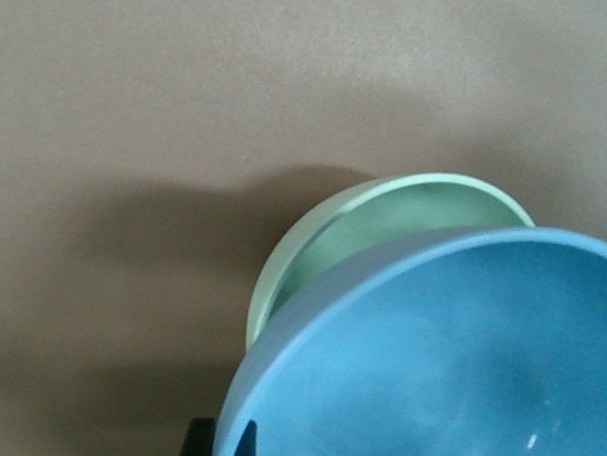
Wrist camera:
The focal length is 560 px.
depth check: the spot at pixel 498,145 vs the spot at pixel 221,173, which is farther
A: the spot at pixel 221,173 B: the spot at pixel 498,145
B
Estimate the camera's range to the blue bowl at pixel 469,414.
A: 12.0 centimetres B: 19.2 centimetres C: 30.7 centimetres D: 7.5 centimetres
B
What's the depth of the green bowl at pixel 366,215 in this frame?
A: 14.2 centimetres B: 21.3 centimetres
B
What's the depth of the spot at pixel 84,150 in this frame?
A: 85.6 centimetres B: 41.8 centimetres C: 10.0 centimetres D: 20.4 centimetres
D
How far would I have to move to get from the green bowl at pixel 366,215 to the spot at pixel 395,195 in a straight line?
1.3 centimetres
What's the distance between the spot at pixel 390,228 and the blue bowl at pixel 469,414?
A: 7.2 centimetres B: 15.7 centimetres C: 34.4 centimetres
A
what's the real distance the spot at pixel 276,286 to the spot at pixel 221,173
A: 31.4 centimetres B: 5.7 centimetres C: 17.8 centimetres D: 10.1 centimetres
B
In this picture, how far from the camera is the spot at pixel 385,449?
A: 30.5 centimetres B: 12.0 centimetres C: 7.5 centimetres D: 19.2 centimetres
D
